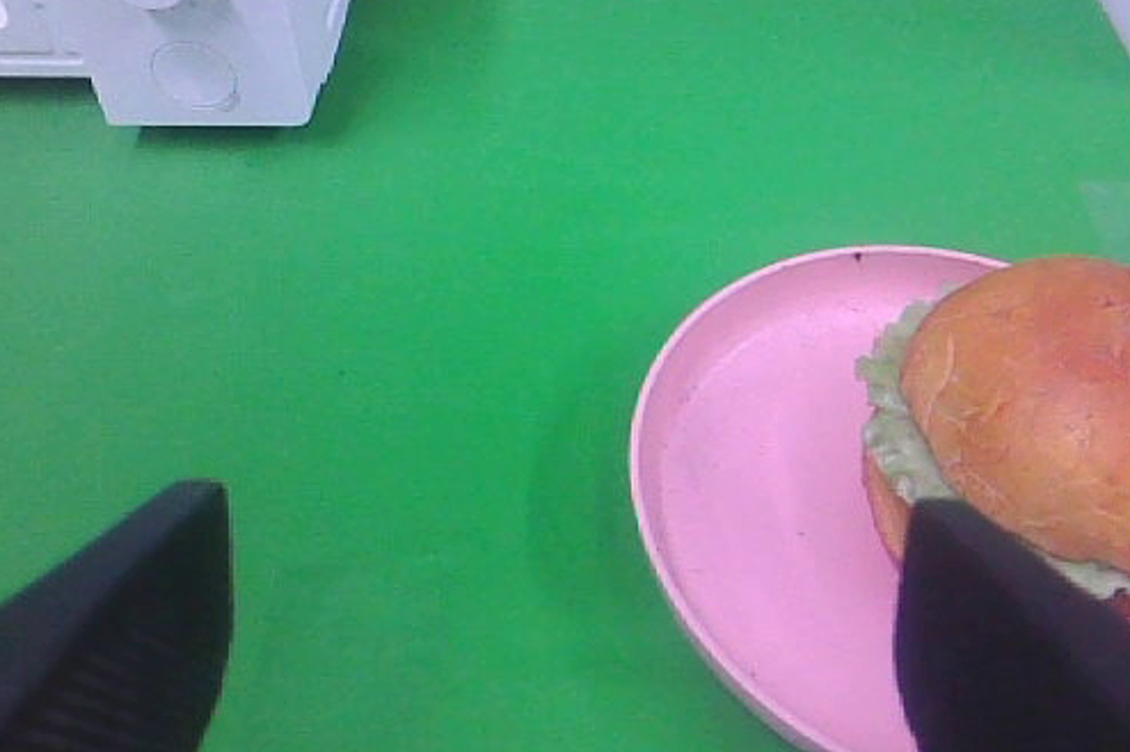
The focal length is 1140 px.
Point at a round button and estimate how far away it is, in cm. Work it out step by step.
Position in the image: (193, 72)
Edge pixels: (154, 75), (236, 75)
Apparent size = 236 - 154 = 82 px
Real size ≈ 3.5 cm
Depth = focal length × real size / apparent size = 1140 × 3.5 / 82 = 48.7 cm
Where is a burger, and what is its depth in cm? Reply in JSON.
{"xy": [1067, 394], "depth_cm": 32.2}
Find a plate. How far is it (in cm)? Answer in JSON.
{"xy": [776, 574], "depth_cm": 38.5}
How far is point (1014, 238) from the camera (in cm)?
49.7
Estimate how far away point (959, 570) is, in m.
0.107
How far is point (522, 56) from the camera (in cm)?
58.8
